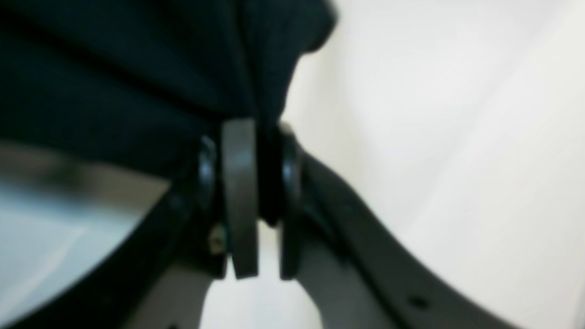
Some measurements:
dist the surface at <411, 107> to the surface at <491, 295>: 142 millimeters
shallower of the surface at <503, 271> and the surface at <228, 192>: the surface at <228, 192>
the surface at <394, 231> distance from lens: 217 millimeters
distance from camera to the surface at <83, 124>: 135 millimeters
the surface at <228, 197> camera range: 91 millimeters
distant one of the surface at <491, 295>, the surface at <411, 107>: the surface at <491, 295>
the surface at <228, 197>–the surface at <394, 231> distance: 149 millimeters
